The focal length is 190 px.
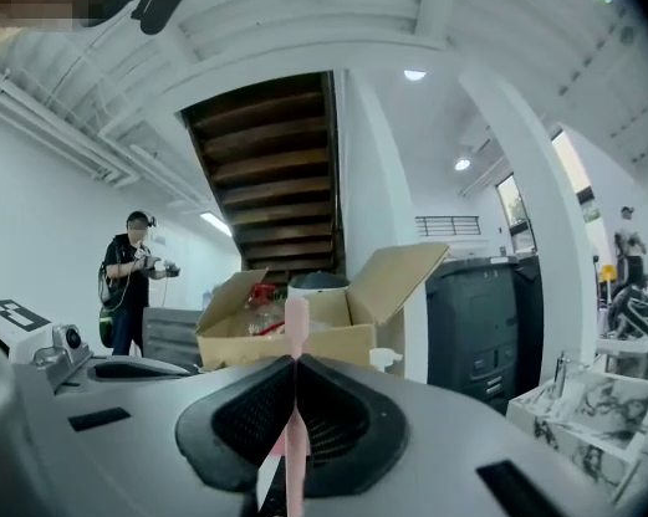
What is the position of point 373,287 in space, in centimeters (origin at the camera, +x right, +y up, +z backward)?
(17.4, -10.1, -65.0)

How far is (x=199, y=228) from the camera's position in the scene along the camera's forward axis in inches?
123.59

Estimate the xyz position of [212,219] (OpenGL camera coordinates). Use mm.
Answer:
(-1857, 676, -2778)

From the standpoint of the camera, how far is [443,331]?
31.62 inches

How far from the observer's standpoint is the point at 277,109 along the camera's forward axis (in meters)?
1.281

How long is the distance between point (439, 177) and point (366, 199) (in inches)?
273.13

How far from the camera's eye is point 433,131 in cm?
415.3

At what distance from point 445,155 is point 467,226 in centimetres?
264.2

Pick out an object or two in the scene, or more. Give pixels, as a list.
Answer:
- pink toothbrush [295, 444]
- person [128, 276]

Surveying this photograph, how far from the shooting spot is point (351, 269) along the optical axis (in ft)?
6.803

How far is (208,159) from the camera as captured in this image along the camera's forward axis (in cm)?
148.5

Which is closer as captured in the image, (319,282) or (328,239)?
(319,282)

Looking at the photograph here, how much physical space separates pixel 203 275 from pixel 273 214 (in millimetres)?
2305

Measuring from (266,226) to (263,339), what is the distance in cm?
191.0

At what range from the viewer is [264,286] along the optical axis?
2.788 ft

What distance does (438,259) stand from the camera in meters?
0.425

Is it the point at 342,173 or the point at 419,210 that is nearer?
the point at 342,173
